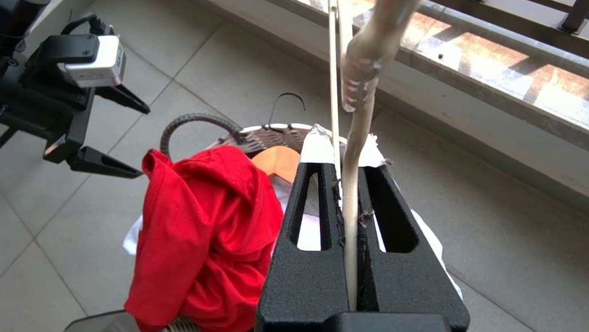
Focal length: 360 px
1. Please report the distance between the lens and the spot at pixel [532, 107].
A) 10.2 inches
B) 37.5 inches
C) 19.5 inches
C)
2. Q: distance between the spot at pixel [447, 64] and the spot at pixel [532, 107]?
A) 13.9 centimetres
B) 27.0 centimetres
A)
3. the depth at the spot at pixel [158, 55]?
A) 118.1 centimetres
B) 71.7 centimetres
A)
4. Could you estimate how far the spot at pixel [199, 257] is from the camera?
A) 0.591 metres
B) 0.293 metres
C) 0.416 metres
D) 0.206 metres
C)
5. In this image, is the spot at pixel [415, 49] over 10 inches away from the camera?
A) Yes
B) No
A)
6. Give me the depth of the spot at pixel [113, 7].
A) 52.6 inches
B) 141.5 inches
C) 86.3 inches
A)
